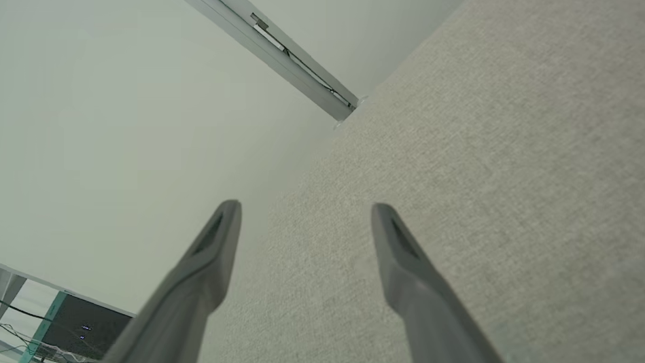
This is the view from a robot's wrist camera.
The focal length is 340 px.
Q: Along the viewing direction, how far away is pixel (595, 322)?
A: Somewhere near 4.7 inches.
Q: Work out how far pixel (146, 28) is from the camera's viewpoint.
A: Approximately 23.5 inches.
Q: Does pixel (30, 151) appear closer to the camera than pixel (567, 346) in this picture? Answer yes or no.
A: No
Q: Pixel (605, 107) and pixel (474, 28): which of them is farther from the lens?
A: It's pixel (474, 28).
Q: How much distance separates the camera from pixel (353, 45)?
A: Depth: 24.9 inches.
Q: What's the spatial distance between pixel (146, 28) and pixel (595, 322)?
A: Best guess: 28.2 inches.
